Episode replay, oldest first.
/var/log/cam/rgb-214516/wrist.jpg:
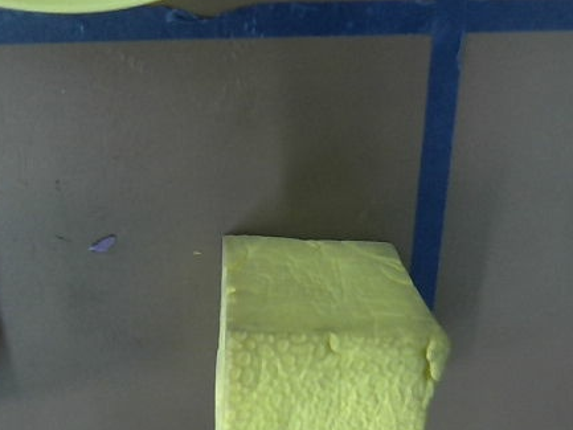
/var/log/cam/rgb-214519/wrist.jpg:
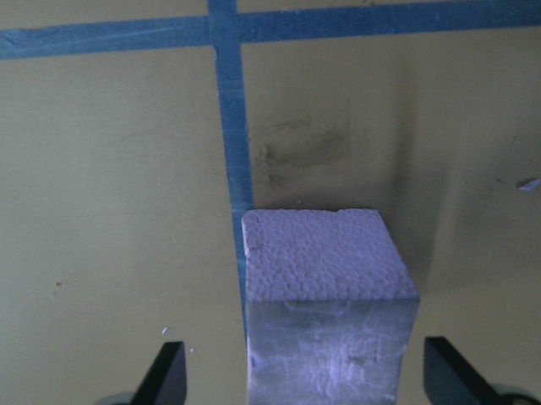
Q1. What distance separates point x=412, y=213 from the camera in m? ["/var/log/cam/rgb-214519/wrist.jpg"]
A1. 0.18

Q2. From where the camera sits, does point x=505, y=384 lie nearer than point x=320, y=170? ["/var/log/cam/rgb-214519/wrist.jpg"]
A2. no

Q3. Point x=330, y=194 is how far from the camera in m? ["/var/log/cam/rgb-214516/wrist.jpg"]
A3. 0.20

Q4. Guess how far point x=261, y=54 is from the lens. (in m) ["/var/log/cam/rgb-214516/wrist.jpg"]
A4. 0.18

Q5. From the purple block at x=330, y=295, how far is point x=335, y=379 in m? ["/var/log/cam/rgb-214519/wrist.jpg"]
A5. 0.04

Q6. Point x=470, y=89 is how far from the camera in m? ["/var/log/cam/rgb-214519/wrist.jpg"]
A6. 0.15

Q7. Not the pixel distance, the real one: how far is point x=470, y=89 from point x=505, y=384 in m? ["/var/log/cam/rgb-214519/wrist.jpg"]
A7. 0.19

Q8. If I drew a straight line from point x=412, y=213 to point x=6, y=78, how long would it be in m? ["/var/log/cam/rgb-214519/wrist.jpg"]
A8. 0.17

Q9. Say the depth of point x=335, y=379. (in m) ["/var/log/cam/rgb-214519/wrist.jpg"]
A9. 0.14

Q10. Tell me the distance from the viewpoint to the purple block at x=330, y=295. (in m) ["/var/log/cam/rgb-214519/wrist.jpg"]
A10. 0.13

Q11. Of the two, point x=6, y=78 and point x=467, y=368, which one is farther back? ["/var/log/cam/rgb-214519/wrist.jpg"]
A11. point x=6, y=78

